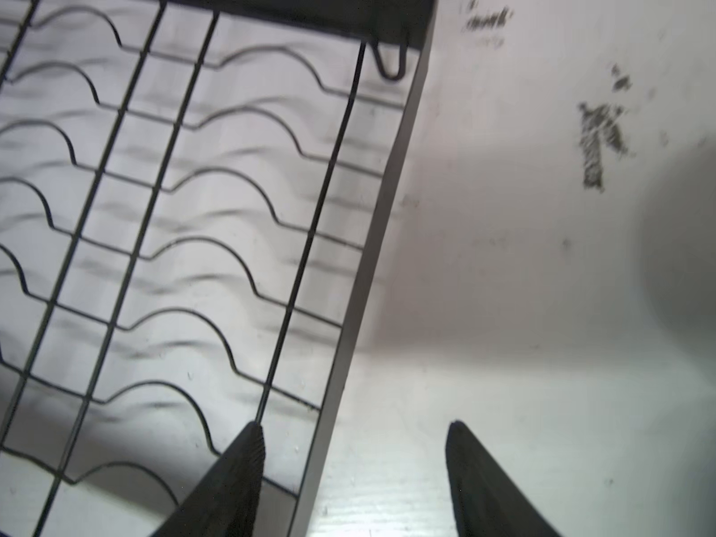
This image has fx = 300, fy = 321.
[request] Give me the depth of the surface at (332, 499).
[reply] Looking through the camera, the surface at (332, 499) is about 15.5 cm away.
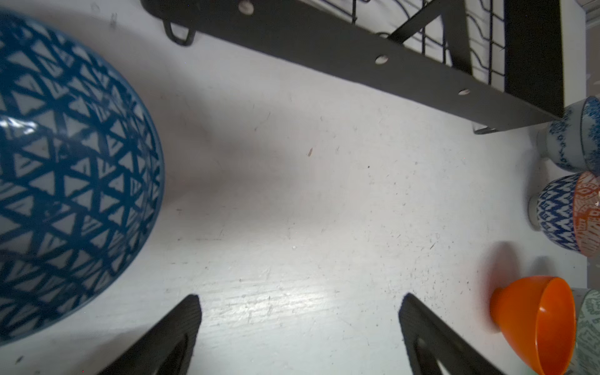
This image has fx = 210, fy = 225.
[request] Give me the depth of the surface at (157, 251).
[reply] Looking through the camera, the surface at (157, 251) is about 14.2 cm away.
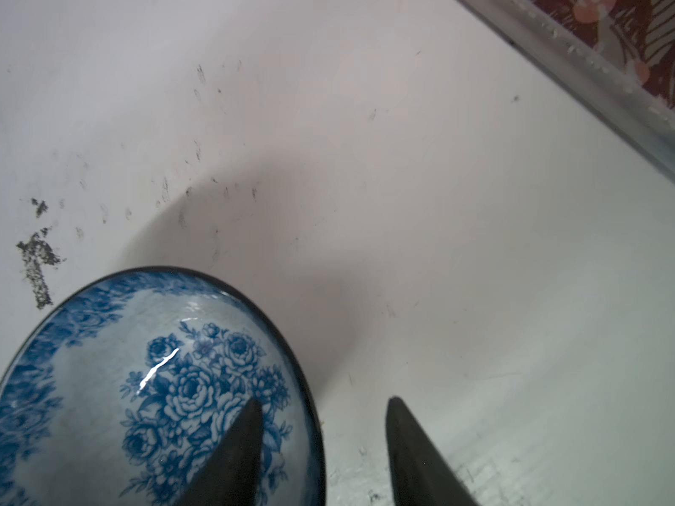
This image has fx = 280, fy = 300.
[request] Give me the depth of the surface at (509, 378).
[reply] Looking through the camera, the surface at (509, 378) is about 12.9 cm away.
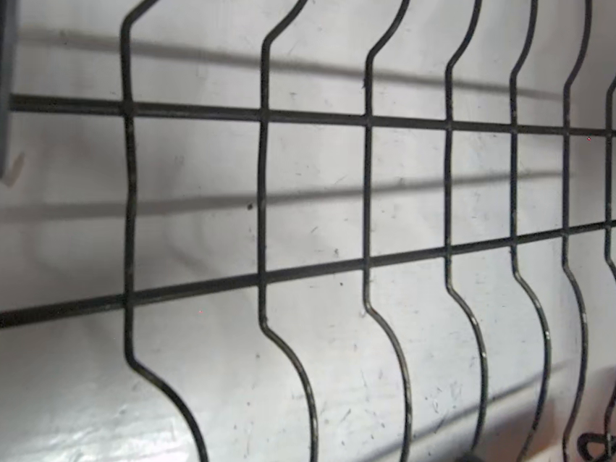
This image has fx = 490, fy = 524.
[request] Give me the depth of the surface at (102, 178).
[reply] Looking through the camera, the surface at (102, 178) is about 11.3 cm away.
